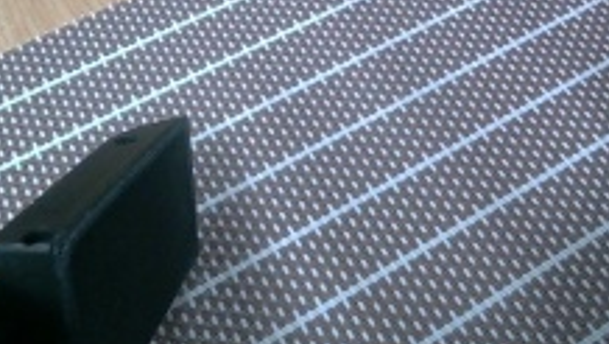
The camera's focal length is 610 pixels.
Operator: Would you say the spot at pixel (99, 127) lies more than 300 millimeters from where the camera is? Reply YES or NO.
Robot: NO
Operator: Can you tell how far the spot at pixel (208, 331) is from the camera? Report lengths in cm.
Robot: about 10.1 centimeters
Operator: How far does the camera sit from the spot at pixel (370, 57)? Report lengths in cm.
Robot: about 11.8 centimeters
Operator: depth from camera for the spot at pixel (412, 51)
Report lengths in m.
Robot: about 0.117 meters
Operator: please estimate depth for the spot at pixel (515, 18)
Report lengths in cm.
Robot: about 11.7 centimeters
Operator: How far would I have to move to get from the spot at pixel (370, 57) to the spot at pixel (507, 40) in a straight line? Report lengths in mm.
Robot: about 28 millimeters
